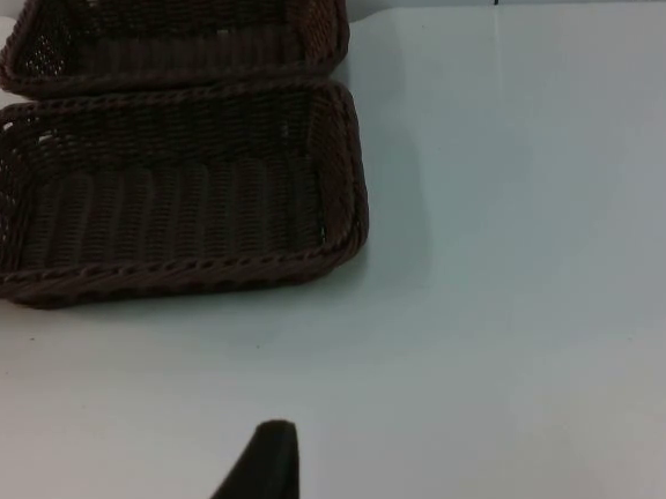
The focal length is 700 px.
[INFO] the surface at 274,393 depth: 448 mm
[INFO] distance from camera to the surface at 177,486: 411 mm
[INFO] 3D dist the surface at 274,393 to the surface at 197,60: 371 mm
